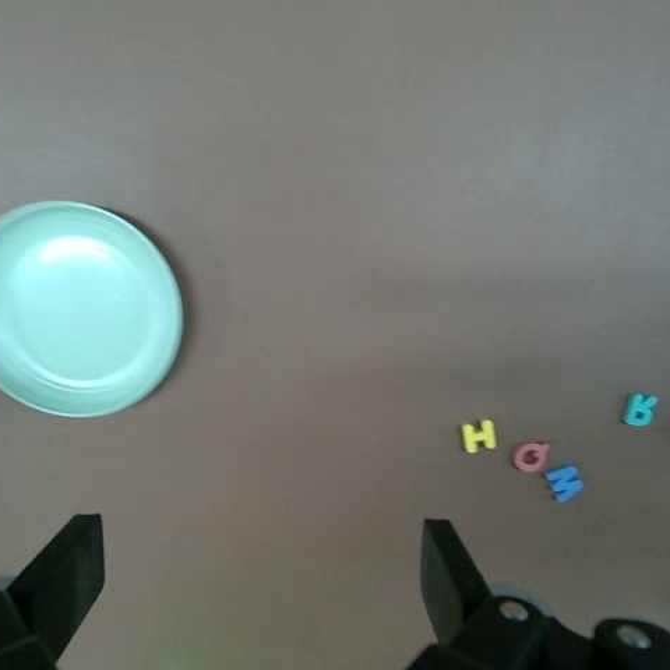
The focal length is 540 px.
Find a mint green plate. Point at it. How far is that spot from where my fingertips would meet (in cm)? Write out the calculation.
Where the fingertips would meet: at (263, 545), depth ≈ 16.4 cm
Mint green plate: at (67, 299), depth ≈ 51.1 cm
Forward = object depth - fingertip depth = 51.1 - 16.4 = 34.7 cm
Right of the fingertips ≈ -20.7 cm
Down from the fingertips ≈ -10.2 cm
Total distance = sqrt(forward^2 + right^2 + down^2) = sqrt(34.7^2 + (-20.7)^2 + (-10.2)^2) = 41.7 cm
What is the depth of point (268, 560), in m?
0.59
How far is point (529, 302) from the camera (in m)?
0.54
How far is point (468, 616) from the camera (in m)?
0.11
